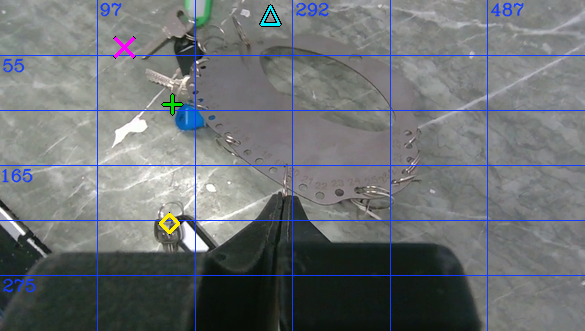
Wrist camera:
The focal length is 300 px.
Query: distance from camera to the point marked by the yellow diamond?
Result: 24.0 cm
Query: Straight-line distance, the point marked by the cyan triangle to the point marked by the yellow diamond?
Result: 18.5 cm
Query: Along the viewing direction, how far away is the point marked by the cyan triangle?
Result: 23.6 cm
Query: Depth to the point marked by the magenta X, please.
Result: 24.5 cm
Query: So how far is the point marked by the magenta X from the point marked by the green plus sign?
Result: 6.4 cm
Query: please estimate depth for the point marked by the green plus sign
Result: 24.1 cm
